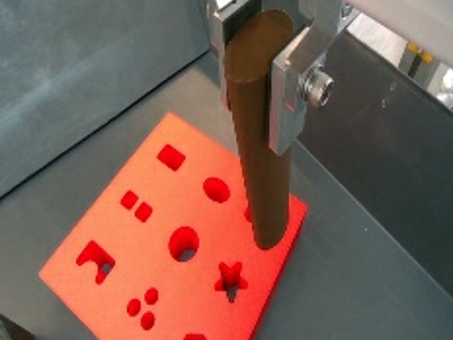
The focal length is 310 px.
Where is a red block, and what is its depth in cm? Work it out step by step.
Position in the image: (137, 258)
Endpoints: (92, 207), (256, 324)
Span in pixels = sqrt((256 - 92)^2 + (324 - 207)^2) = 201 px
Physical span ≈ 22.6 cm
Depth = focal length * physical span / span in pixels = 310 * 22.6 / 201 = 34.9 cm
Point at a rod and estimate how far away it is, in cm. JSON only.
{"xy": [264, 161], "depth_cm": 15.6}
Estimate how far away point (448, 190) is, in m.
0.354
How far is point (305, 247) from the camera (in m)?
0.417
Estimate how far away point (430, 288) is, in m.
0.397
